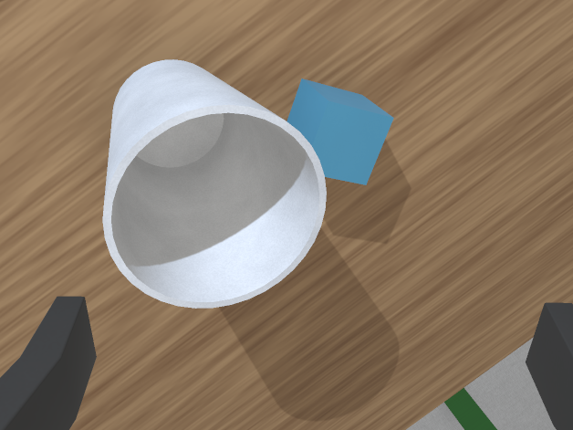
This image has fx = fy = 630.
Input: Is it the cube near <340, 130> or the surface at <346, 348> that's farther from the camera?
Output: The surface at <346, 348> is further away.
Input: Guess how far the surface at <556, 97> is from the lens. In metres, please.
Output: I'd say 0.410 m.
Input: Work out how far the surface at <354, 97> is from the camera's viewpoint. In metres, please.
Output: It's 0.348 m away.
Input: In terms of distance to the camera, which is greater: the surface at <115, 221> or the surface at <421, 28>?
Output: That would be the surface at <421, 28>.
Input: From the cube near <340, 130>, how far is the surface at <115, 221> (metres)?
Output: ~0.132 m
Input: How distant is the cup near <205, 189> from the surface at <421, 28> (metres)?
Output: 0.153 m or so.
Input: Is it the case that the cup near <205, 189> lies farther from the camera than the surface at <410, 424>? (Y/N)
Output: N.
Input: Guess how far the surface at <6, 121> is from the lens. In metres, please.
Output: It's 0.307 m away.
